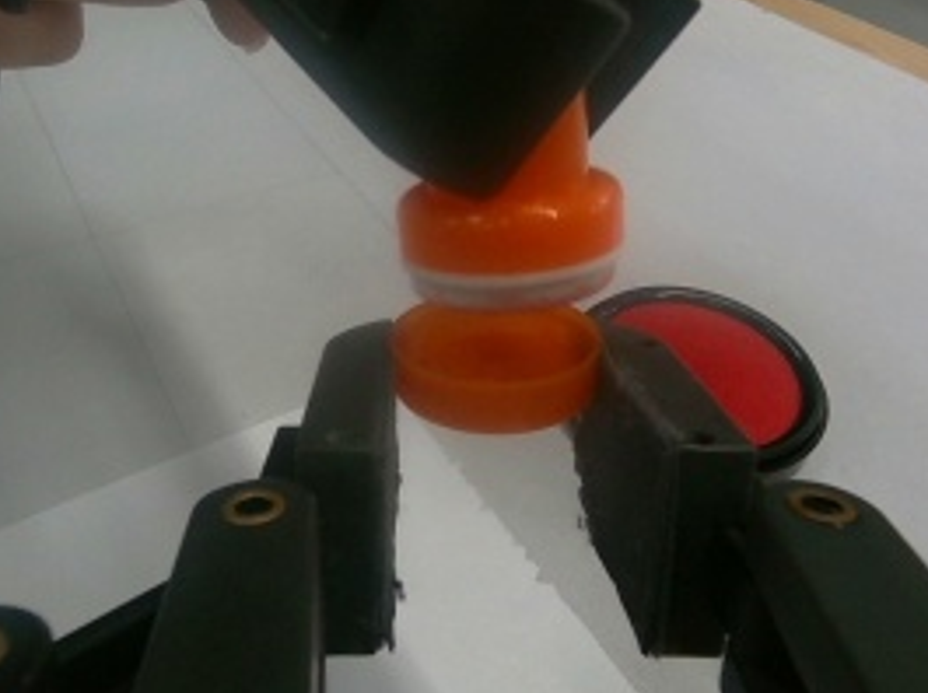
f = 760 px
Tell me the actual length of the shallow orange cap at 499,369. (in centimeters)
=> 2 centimetres
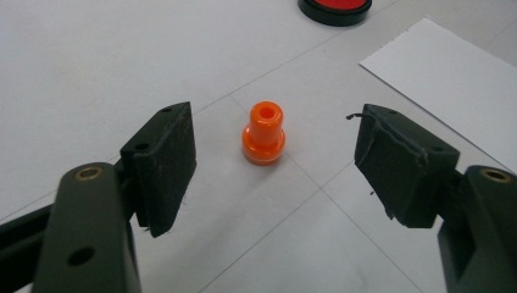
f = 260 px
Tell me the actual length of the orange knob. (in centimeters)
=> 4 centimetres
